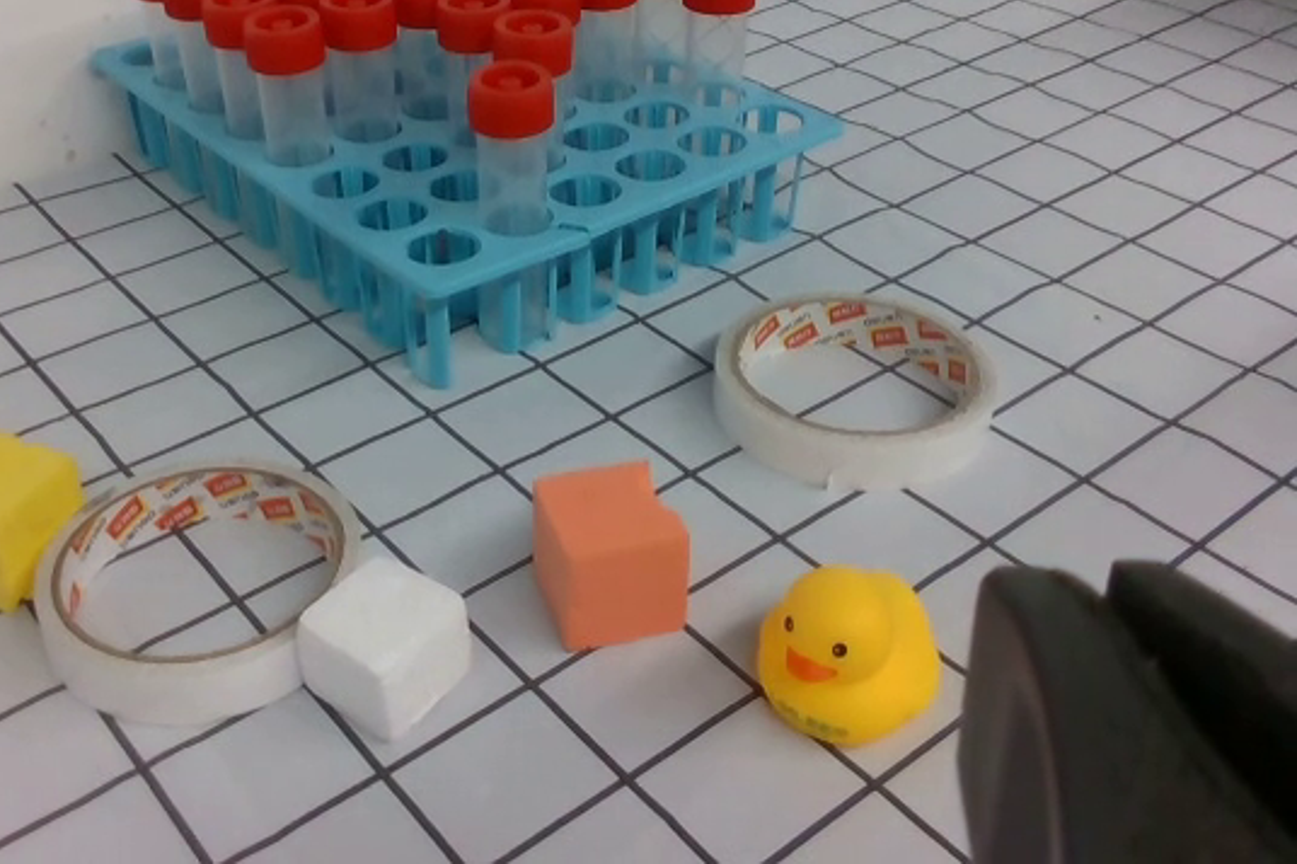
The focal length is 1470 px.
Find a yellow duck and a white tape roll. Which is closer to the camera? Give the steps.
Yellow duck: pixel (848, 647), depth ≈ 37.2 cm
White tape roll: pixel (843, 458), depth ≈ 47.6 cm
Compare the depths: 37.2 < 47.6
Answer: yellow duck
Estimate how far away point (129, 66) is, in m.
0.675
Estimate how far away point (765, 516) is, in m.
0.467
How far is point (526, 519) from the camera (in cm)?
46.9
